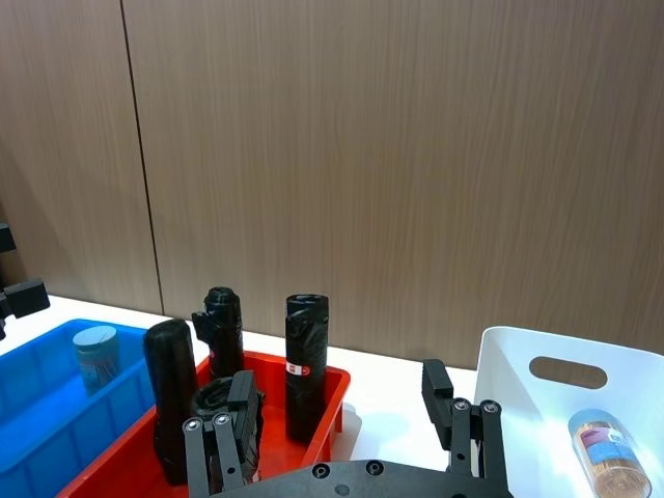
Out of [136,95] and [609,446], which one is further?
[136,95]

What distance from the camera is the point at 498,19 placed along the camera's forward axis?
0.454 m

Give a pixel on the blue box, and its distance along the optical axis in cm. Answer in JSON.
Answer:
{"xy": [42, 416], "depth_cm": 49.0}

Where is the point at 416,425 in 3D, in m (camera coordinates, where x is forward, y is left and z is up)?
(0.485, -0.103, -0.211)

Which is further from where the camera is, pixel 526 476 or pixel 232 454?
pixel 526 476

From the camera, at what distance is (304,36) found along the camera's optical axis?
52.7 cm

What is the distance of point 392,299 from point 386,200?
0.147 meters

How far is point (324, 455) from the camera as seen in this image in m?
0.413

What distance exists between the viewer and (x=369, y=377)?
58.0cm

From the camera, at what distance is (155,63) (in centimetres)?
60.3

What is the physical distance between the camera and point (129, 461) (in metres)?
0.366

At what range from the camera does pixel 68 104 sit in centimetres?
66.6

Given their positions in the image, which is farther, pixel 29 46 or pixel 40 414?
pixel 29 46

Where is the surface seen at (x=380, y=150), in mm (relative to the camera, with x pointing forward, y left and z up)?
(541, -66, 131)

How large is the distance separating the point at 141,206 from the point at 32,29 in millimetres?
316

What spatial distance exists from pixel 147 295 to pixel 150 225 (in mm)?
136

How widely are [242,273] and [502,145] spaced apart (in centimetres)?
42.7

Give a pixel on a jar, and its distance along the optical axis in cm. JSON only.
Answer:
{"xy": [602, 447], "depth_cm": 39.1}

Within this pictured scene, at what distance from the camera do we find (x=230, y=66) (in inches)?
22.48
